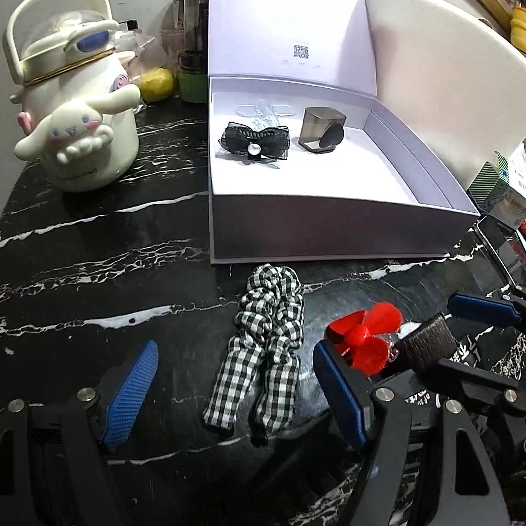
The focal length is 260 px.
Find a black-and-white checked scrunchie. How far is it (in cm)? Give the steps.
Pixel: (268, 319)
Opposite edges: (229, 340), (299, 362)
Apparent size = √((299 - 229)² + (362 - 340)²) = 73 px
Physical size ≈ 3.5 cm
Distance from the camera = focal length × physical size / apparent size = 260 × 3.5 / 73 = 12.5 cm
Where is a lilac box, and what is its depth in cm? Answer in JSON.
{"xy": [280, 206], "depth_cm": 13.3}
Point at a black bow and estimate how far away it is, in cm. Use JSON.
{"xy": [273, 142], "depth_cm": 21.1}
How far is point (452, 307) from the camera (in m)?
0.132
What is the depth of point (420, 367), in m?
0.105
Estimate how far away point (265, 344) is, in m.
0.126
